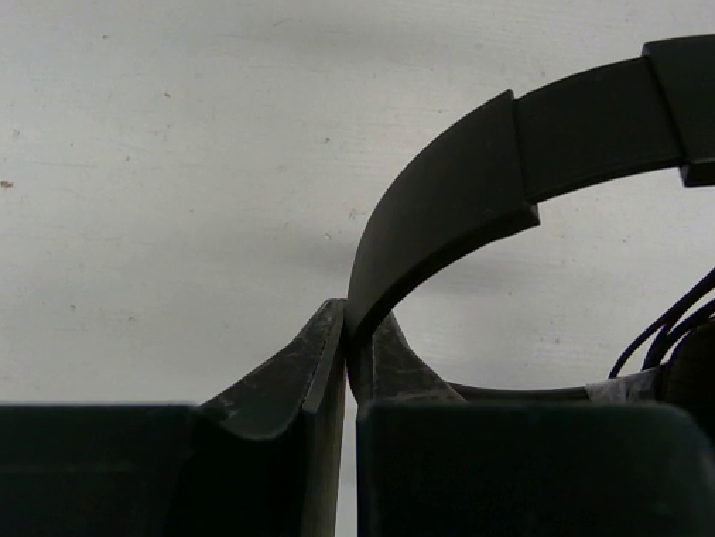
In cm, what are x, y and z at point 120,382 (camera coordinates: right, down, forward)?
(-14.0, 6.7, 33.4)

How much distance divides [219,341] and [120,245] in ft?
0.263

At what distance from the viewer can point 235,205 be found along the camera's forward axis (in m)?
0.325

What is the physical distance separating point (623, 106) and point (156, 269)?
11.67 inches

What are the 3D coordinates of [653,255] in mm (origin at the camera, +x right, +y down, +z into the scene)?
(179, -8, 327)

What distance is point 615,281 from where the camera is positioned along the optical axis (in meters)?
0.329

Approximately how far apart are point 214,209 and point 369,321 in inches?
9.40

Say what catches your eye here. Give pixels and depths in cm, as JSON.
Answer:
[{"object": "headphones", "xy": [601, 120], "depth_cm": 7.8}]

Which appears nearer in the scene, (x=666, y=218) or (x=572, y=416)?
(x=572, y=416)

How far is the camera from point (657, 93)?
0.247ft

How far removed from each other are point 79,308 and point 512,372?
0.259m

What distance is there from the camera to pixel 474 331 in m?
0.332

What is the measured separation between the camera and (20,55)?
31.7cm

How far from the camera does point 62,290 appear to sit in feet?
1.080

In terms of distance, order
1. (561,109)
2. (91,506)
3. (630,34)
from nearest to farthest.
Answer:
1. (91,506)
2. (561,109)
3. (630,34)

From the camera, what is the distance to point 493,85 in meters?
0.319

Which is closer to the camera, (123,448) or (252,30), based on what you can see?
(123,448)

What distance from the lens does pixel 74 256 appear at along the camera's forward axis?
1.074 ft
